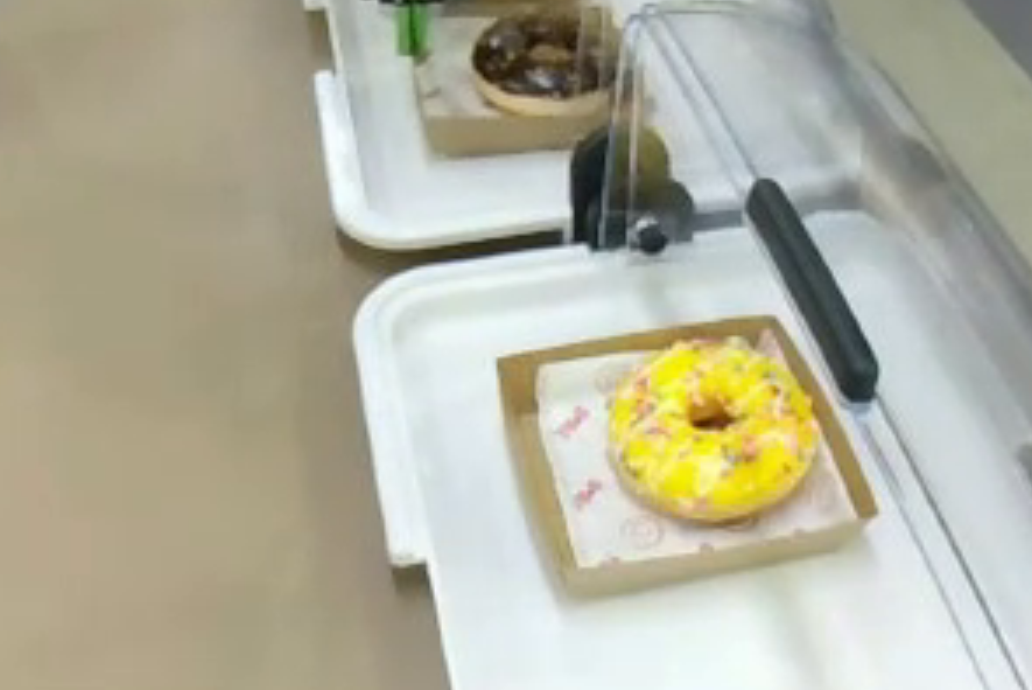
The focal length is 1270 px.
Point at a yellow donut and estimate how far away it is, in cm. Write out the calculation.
Pixel: (711, 425)
Edge pixels: (610, 429), (816, 429)
Span in the image = 816 - 610 = 206 px
Actual span ≈ 9.3 cm
Depth = focal length × actual span / span in the image = 1270 × 9.3 / 206 = 57.3 cm
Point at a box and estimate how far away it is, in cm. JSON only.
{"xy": [743, 548], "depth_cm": 52.7}
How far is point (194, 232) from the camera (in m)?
0.72
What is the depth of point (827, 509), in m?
0.55
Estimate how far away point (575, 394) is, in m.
0.60
